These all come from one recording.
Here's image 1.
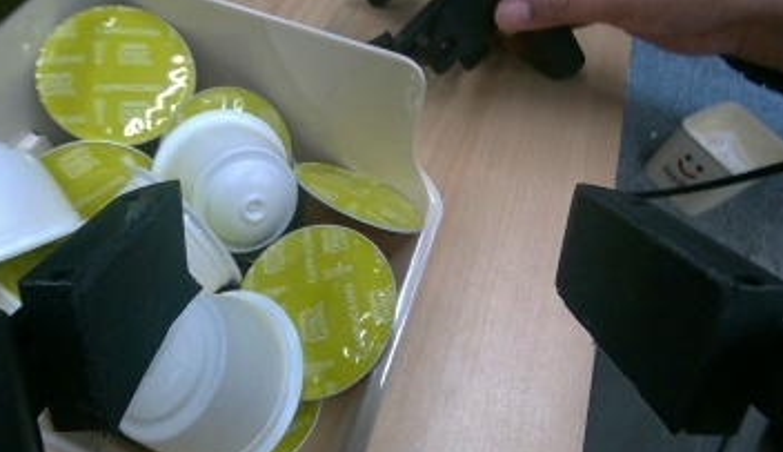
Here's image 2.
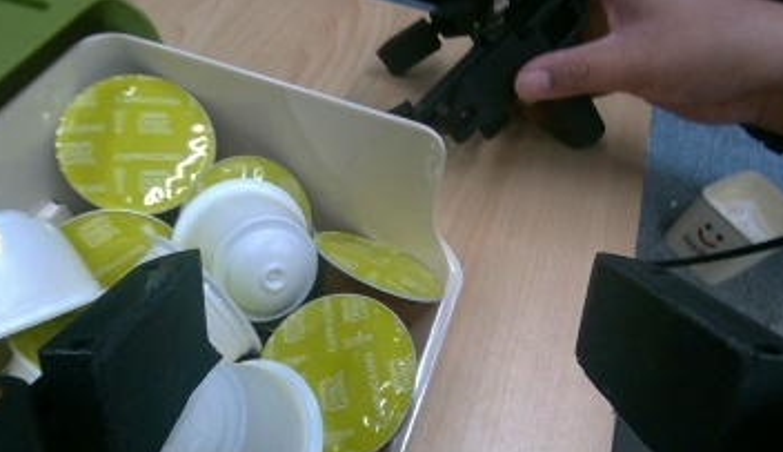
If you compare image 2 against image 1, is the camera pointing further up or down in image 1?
down
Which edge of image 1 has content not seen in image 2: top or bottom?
bottom
